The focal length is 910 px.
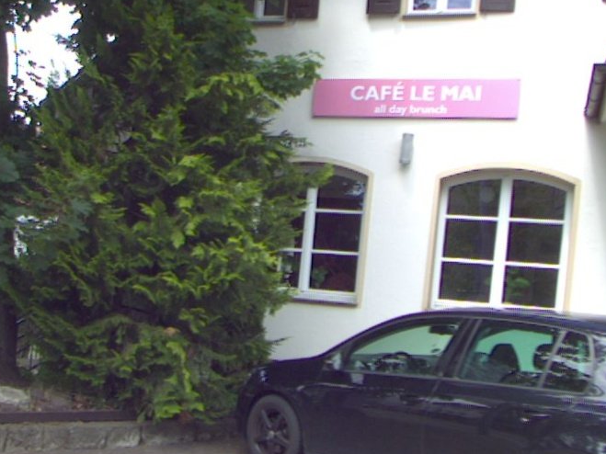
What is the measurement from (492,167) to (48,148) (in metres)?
4.98

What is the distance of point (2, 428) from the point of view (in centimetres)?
671

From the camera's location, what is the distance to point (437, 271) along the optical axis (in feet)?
34.0

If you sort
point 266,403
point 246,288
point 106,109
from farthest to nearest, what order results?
1. point 106,109
2. point 246,288
3. point 266,403

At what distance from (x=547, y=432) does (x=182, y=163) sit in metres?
3.61

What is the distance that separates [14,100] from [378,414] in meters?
4.05

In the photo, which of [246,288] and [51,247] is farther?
[246,288]

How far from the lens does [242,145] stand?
7.86m

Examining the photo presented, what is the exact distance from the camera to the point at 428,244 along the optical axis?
10200mm

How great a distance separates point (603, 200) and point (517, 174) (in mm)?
917

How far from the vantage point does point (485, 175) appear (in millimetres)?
10337

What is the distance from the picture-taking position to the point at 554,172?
9.98 metres

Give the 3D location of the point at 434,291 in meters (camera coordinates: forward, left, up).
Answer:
(10.31, -1.42, -0.70)

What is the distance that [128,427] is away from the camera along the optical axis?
7583 millimetres

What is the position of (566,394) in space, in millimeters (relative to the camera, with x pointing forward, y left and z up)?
(5707, -1585, -989)

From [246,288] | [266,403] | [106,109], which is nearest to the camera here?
[266,403]

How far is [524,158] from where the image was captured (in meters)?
10.1

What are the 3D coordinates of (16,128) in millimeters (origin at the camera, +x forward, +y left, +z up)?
(7747, 2490, 836)

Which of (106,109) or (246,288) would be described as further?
(106,109)

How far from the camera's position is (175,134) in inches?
287

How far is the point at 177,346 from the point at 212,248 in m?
0.95

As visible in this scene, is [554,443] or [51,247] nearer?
[554,443]

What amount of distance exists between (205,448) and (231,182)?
7.54ft
